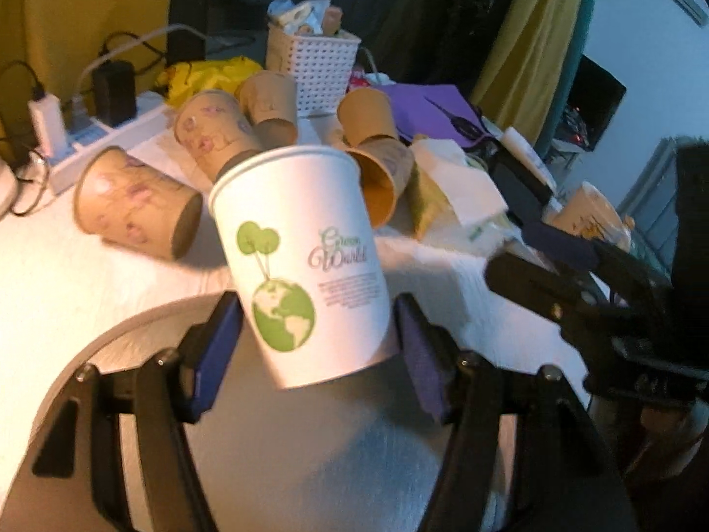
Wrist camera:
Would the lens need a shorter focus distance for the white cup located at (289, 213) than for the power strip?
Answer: yes
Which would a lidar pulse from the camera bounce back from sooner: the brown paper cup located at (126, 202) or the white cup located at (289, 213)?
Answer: the white cup
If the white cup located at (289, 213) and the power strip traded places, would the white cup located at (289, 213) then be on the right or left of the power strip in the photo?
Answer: left
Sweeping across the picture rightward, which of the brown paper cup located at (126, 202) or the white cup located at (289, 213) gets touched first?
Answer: the brown paper cup
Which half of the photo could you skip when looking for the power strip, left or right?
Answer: right
